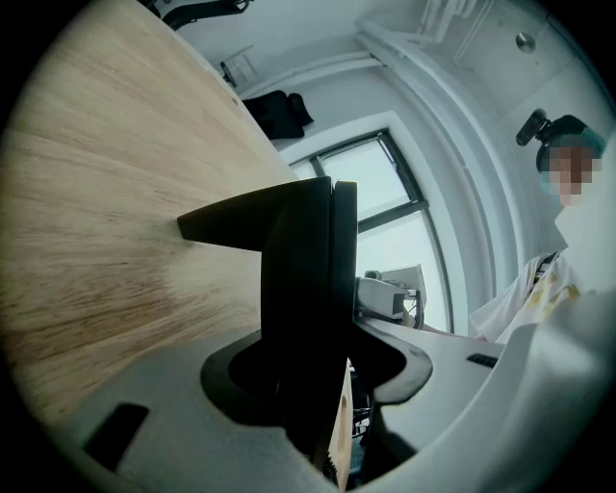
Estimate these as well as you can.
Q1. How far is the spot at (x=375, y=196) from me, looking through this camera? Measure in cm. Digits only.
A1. 127.7

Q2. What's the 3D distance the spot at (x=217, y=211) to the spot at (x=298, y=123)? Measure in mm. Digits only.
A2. 1383

